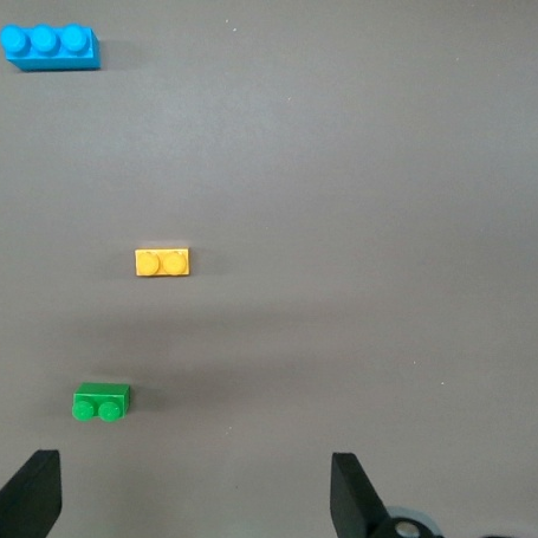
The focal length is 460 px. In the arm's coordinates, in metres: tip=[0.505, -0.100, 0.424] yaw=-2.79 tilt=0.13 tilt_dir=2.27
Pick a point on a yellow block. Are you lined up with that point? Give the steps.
Yellow block: at (154, 260)
Where the gripper would land: (203, 266)
Gap right in the image: about -0.057 m
Gap up in the image: about 0.017 m
Image right, in the arm's axes = (cos(yaw), sin(yaw)) = (cos(-2.79), sin(-2.79)) = (-0.939, -0.344)
Image up, in the arm's axes = (-sin(yaw), cos(yaw)) = (0.344, -0.939)
Move = gap right * image right + gap up * image up = -0.057 * (-0.939, -0.344) + 0.017 * (0.344, -0.939) = (0.059, 0.004) m
Target = tip + move = (0.505, -0.100) + (0.059, 0.004) = (0.564, -0.096) m
Length of the move = sqrt(0.059^2 + 0.004^2) = 0.059 m
Lined up (within 0.02 m)? 0.059 >= 0.02, so no
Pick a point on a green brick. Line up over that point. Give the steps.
Green brick: at (96, 401)
Where the gripper would land: (203, 266)
Gap right in the image: about -0.138 m
Gap up in the image: about -0.159 m
Image right, in the arm's axes = (cos(yaw), sin(yaw)) = (cos(-2.79), sin(-2.79)) = (-0.939, -0.344)
Image up, in the arm's axes = (-sin(yaw), cos(yaw)) = (0.344, -0.939)
Move = gap right * image right + gap up * image up = -0.138 * (-0.939, -0.344) + (-0.159) * (0.344, -0.939) = (0.075, 0.197) m
Target = tip + move = (0.505, -0.100) + (0.075, 0.197) = (0.580, 0.097) m
Length of the move = sqrt(0.075^2 + 0.197^2) = 0.211 m
Lined up before the move (within 0.02 m)? 0.211 >= 0.02, so no
